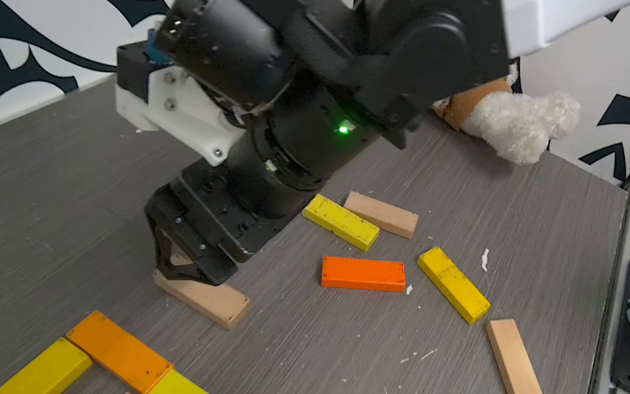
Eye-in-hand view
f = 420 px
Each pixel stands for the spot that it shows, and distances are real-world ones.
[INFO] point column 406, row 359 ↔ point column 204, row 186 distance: 24 centimetres
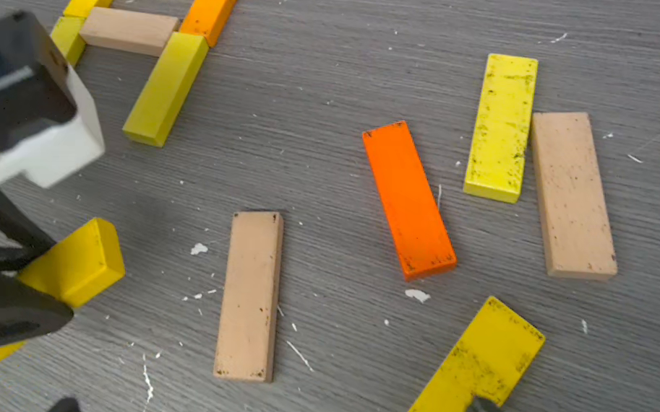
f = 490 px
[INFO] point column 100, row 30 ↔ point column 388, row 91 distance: 24 centimetres
